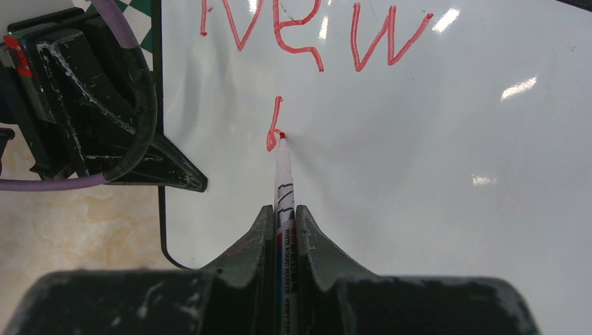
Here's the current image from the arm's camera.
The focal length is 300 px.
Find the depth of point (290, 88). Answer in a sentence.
The camera is separated from point (290, 88) by 0.16 metres.
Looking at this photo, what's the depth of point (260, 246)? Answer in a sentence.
Along the camera's viewing axis, point (260, 246) is 0.09 metres out.
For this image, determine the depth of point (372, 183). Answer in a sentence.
Point (372, 183) lies at roughly 0.19 metres from the camera.
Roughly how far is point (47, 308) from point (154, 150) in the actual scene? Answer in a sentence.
Taking depth into account, point (47, 308) and point (154, 150) are 0.18 metres apart.
